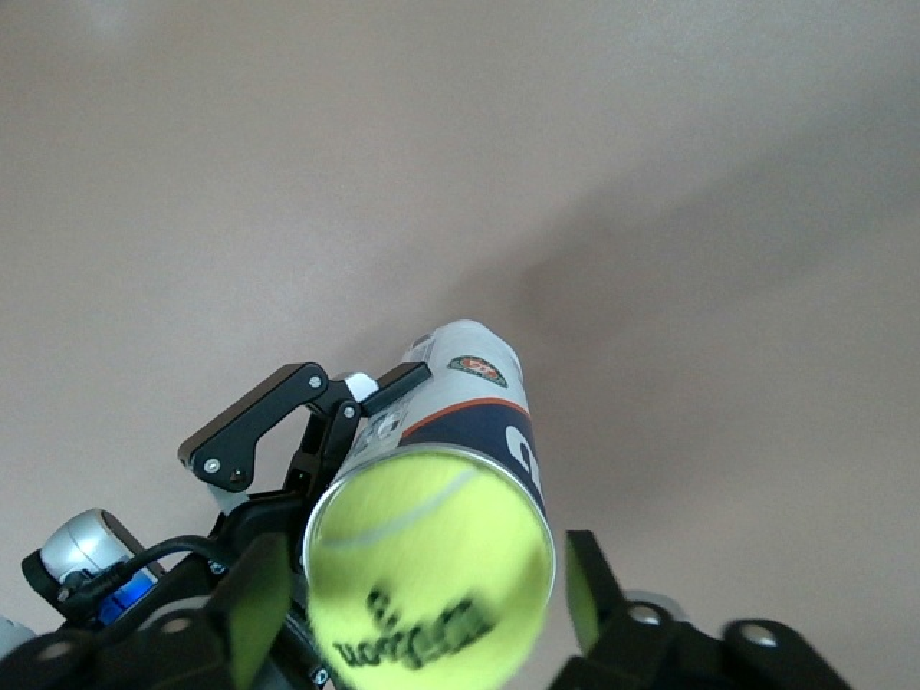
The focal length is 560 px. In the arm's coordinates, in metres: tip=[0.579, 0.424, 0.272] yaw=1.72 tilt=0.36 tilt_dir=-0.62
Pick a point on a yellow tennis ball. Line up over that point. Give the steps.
Yellow tennis ball: pixel (431, 577)
Where the gripper would land: (426, 549)
Gap right in the image: about 0.008 m
Gap up in the image: about 0.010 m (as if seen from straight overhead; perspective puts the point's pixel below the landing spot)
Image right, in the arm's axes = (cos(yaw), sin(yaw)) = (cos(1.72), sin(1.72)) = (-0.149, 0.989)
Image up, in the arm's axes = (-sin(yaw), cos(yaw)) = (-0.989, -0.149)
Move = gap right * image right + gap up * image up = 0.008 * (-0.149, 0.989) + 0.010 * (-0.989, -0.149) = (-0.011, 0.006) m
Target = tip + move = (0.579, 0.424) + (-0.011, 0.006) = (0.568, 0.430) m
Distance to move = sqrt((-0.011)^2 + 0.006^2) = 0.013 m
Lined up to begin with (within 0.02 m)? 0.013 < 0.02, so yes
